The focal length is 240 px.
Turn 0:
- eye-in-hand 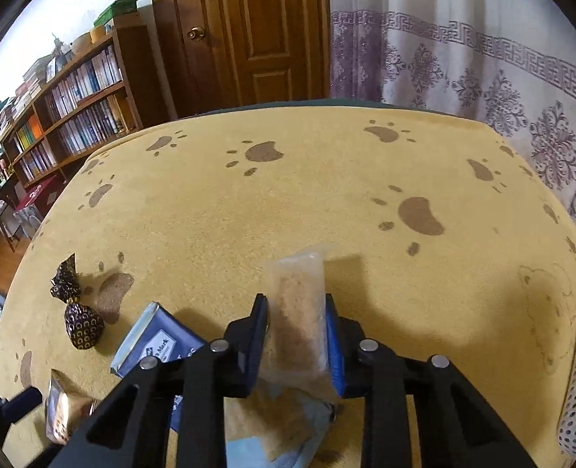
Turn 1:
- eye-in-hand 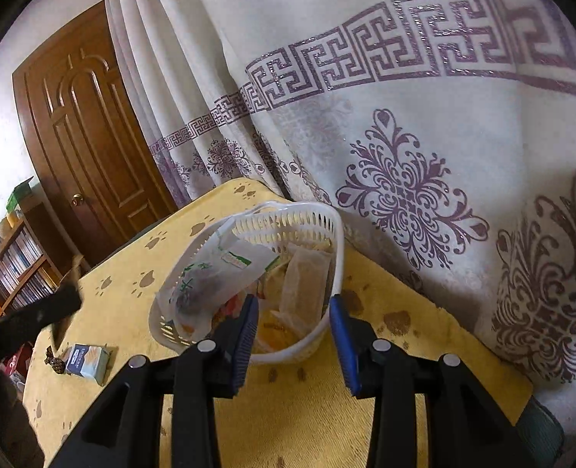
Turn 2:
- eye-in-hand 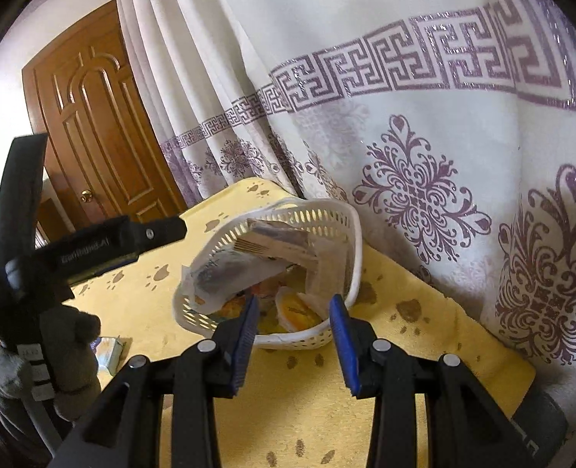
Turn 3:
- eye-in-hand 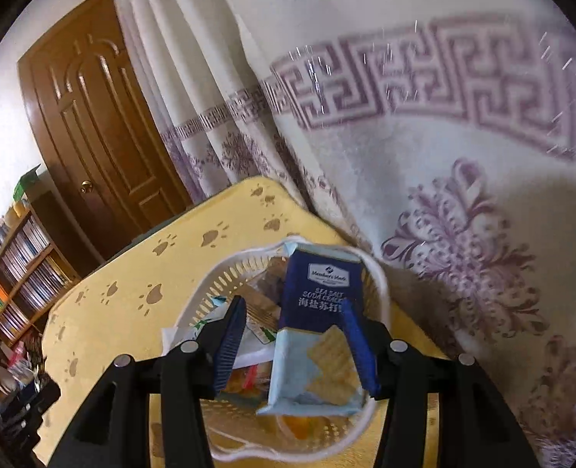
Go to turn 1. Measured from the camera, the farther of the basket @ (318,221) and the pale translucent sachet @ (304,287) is the basket.
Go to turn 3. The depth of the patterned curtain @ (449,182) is 106 mm.
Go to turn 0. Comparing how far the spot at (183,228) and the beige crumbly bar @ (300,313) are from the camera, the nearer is the beige crumbly bar @ (300,313).
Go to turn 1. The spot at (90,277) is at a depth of 461 mm.
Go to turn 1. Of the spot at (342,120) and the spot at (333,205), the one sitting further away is the spot at (333,205).
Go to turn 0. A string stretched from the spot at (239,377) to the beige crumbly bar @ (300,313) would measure 55 mm.
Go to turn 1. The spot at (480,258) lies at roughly 124 mm from the camera.
